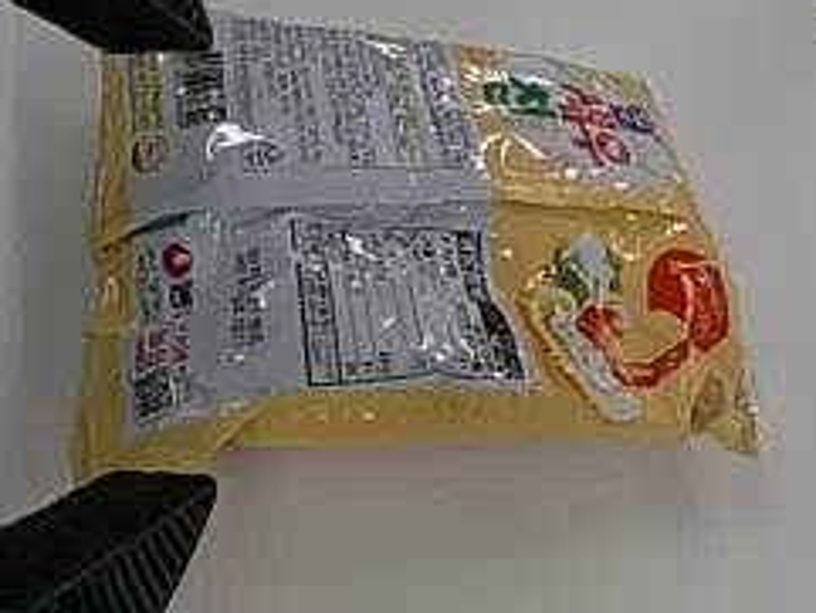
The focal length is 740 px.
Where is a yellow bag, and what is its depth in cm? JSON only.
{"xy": [408, 252], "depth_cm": 22.9}
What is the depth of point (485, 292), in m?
0.24
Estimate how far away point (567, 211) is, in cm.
26.0
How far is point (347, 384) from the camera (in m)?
0.20
